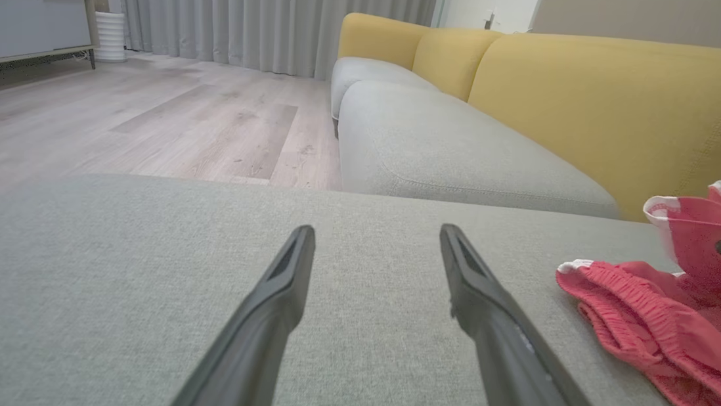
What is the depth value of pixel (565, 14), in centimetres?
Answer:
About 138.2 cm
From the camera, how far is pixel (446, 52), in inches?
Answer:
About 75.4 in
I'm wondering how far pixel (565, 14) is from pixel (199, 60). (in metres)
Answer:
About 3.243 m
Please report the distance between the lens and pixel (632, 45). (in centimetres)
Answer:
About 78.1 cm
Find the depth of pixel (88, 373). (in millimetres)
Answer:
About 163 mm
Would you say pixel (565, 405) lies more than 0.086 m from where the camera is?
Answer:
No
